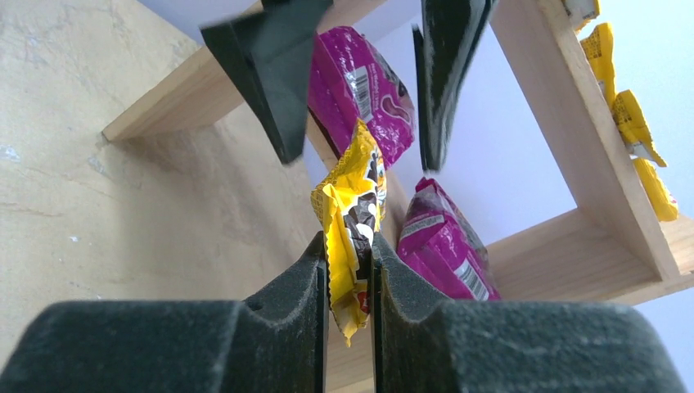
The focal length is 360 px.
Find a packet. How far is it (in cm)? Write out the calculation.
Position in the image: (628, 114)
Opposite edges: (618, 94), (648, 159)
Size in pixels = √((648 - 618)² + (159 - 94)²) = 72 px
True size ≈ 5.6 cm
Distance = focal length × true size / size in pixels = 360 × 5.6 / 72 = 28.0 cm
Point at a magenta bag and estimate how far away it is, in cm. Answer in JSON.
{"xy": [358, 90], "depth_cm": 29.8}
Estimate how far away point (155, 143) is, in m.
0.436
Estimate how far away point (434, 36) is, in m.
0.131
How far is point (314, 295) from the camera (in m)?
0.082
